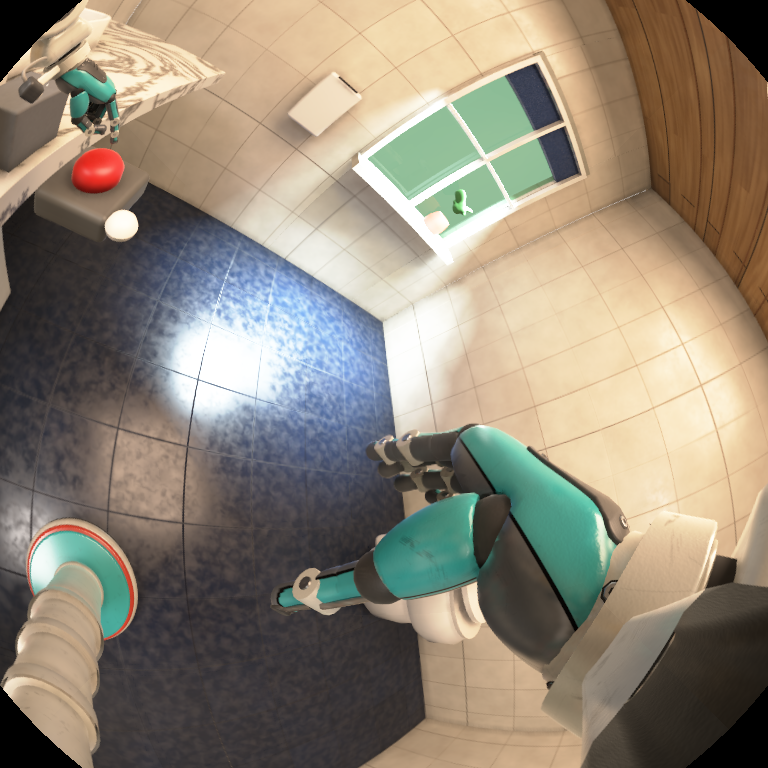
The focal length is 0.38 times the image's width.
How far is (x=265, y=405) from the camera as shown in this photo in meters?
1.34

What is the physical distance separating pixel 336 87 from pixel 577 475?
2.19 metres

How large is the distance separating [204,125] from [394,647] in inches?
121.29

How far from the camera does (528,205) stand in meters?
1.52

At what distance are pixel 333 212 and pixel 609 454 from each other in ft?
6.72

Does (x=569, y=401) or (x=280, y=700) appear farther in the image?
(x=569, y=401)

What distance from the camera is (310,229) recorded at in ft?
5.35

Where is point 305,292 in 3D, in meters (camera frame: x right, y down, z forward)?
(-0.529, -0.616, 1.870)

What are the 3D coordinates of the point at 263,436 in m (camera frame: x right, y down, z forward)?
(-0.557, 0.243, 1.269)

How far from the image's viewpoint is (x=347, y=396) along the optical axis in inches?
72.66

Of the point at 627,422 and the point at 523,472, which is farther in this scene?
the point at 627,422

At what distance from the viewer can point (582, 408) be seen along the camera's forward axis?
4.385 feet

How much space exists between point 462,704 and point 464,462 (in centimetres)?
233.4

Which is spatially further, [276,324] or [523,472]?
[276,324]

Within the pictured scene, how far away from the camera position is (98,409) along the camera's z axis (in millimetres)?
698

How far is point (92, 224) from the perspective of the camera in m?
0.16

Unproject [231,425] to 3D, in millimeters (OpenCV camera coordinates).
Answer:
(-664, 181, 1156)

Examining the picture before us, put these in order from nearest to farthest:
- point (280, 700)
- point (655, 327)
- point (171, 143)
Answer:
point (280, 700)
point (171, 143)
point (655, 327)

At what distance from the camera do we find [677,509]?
0.82 meters

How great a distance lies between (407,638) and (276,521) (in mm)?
1218

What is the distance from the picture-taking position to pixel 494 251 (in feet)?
6.23

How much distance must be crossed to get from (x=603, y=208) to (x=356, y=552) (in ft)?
9.19

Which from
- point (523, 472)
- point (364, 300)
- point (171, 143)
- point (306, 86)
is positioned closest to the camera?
point (523, 472)
